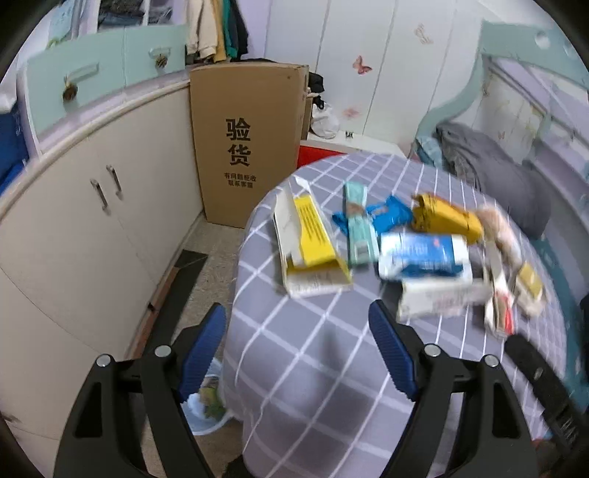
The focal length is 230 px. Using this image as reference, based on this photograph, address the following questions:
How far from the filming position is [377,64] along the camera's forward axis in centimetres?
100.0

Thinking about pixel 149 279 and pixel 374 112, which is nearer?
pixel 149 279

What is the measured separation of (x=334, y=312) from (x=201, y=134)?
0.94 metres

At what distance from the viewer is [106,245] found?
49.9 cm

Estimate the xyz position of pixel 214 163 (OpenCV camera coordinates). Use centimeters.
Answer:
(-36.7, -36.9, 92.1)

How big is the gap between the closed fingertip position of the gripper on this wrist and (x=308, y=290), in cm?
5.3

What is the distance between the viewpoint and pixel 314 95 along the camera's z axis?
1048 mm

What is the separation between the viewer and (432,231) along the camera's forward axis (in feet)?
0.76

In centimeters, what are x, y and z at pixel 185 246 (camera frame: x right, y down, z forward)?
(-57.0, 0.6, 106.5)

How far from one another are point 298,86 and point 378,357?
32.57 inches

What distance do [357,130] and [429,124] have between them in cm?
52.5

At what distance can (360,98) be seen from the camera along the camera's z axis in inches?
47.06

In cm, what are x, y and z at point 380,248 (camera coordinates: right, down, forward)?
(8.2, 0.3, 21.3)

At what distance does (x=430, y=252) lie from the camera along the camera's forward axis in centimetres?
20.4

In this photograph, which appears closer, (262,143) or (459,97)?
(262,143)

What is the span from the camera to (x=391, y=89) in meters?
1.10

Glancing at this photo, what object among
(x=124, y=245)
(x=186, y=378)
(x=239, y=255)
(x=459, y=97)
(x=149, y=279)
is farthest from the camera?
(x=459, y=97)

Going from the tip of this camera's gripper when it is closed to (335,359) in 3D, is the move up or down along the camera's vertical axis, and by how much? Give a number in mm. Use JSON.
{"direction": "down", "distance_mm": 46}

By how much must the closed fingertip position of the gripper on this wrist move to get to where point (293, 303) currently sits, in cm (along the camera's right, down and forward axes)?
(-0.2, 1.1, 4.2)

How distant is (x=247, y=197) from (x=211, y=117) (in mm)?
418

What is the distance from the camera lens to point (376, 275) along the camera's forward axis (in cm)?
20.0

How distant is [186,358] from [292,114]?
85.2cm

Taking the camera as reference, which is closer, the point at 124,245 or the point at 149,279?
the point at 124,245

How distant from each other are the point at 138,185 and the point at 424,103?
1.65 metres

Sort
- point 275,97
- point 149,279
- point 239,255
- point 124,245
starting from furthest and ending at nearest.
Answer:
point 149,279 → point 275,97 → point 124,245 → point 239,255

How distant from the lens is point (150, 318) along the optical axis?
774 millimetres

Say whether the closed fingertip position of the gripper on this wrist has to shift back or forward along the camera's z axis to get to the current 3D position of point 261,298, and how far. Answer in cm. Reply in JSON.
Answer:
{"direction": "forward", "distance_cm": 4.2}
